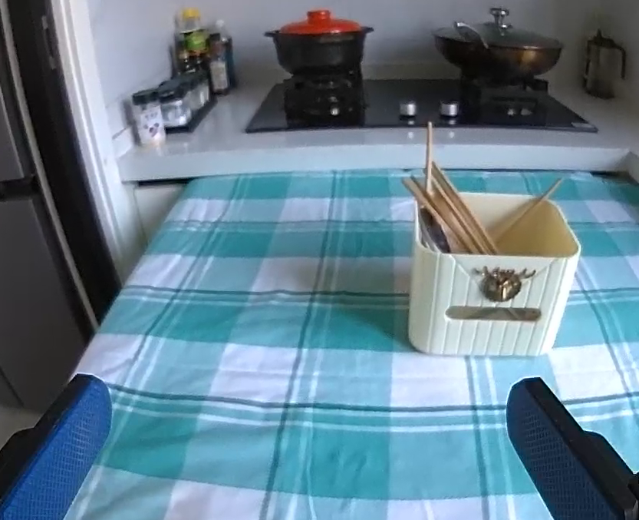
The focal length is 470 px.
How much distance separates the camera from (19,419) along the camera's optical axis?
129.8 cm

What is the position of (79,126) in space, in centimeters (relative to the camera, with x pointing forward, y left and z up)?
(76.7, 44.1, 24.3)

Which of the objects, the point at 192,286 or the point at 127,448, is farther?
the point at 192,286

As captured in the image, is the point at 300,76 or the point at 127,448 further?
the point at 300,76

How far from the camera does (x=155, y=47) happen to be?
1044mm

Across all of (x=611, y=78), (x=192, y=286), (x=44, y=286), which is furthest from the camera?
(x=611, y=78)

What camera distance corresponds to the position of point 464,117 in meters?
0.955

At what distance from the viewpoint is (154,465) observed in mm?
379

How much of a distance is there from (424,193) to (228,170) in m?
0.487

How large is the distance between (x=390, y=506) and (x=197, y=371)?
0.244 meters

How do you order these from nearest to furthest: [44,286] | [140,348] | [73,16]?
1. [140,348]
2. [73,16]
3. [44,286]

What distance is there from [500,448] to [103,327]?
0.465 m

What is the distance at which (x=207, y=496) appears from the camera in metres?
0.355

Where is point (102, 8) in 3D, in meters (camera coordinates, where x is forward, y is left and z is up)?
(0.763, 0.423, 0.489)

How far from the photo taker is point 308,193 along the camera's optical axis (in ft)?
2.652

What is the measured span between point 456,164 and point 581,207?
24.6cm

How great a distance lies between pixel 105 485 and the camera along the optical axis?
1.172ft

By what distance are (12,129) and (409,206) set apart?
77.7 centimetres

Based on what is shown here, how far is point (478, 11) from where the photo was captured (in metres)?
1.185

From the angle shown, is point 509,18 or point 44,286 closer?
point 44,286

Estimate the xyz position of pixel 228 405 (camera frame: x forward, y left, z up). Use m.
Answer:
(0.439, 0.087, -0.141)

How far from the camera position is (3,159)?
81.7cm

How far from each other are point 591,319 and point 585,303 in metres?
0.032
